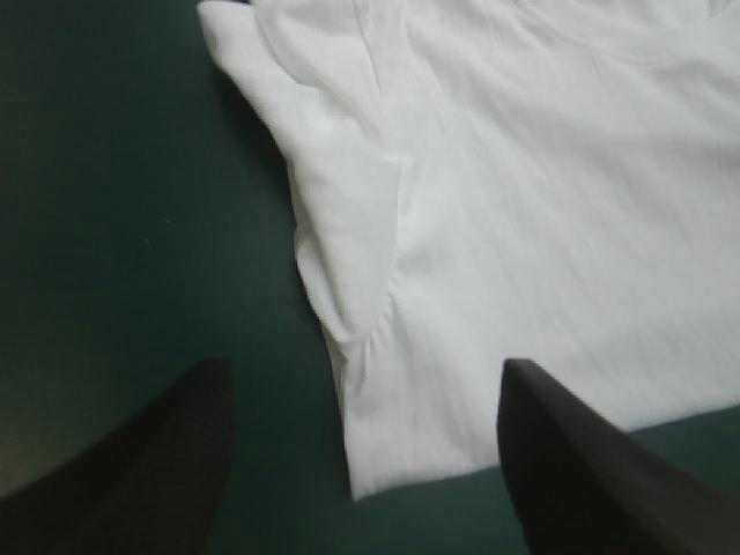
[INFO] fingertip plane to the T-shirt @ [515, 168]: 19.6 cm
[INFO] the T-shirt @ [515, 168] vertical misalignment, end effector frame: up: 0.5 cm
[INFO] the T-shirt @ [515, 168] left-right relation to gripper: right
